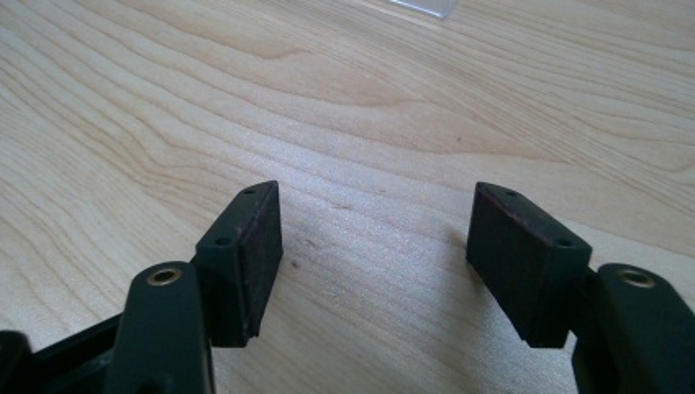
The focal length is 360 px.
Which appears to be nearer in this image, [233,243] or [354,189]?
[233,243]

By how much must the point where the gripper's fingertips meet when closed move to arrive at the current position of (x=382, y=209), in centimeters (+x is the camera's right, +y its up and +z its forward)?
(0.3, 0.2, 0.3)

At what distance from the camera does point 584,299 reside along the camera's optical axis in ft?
0.216

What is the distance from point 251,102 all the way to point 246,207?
0.071 metres

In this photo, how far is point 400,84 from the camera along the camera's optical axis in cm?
14.1

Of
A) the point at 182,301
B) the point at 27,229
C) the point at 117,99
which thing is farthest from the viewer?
the point at 117,99

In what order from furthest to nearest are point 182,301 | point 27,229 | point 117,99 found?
1. point 117,99
2. point 27,229
3. point 182,301

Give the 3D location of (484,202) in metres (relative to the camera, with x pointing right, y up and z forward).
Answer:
(0.034, -0.002, 0.087)

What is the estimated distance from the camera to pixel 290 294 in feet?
0.335

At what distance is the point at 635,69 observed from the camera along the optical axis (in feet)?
0.479

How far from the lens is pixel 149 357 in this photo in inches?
1.88

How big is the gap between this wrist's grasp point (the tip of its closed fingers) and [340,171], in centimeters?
2.1

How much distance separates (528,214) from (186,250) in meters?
0.095

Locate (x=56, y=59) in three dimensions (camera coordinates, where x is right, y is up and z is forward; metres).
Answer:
(-0.122, 0.057, 0.149)

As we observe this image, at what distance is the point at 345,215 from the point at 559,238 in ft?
0.204

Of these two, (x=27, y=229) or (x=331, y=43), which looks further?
(x=331, y=43)

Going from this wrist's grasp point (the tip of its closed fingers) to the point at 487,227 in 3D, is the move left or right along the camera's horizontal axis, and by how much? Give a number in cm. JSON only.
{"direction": "right", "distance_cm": 2.5}

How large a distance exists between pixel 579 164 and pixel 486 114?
0.037m

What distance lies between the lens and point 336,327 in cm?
9.8

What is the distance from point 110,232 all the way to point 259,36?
0.099m

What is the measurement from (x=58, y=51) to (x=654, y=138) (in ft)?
0.786

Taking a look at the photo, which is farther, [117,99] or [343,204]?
[117,99]

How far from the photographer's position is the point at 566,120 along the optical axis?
0.133 meters

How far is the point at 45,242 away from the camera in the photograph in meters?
0.110

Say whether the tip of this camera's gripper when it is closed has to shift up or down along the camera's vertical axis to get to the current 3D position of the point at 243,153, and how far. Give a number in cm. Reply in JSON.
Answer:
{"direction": "up", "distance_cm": 2.2}

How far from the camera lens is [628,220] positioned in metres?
0.113

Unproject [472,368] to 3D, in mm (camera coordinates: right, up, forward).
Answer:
(33, -45, 93)
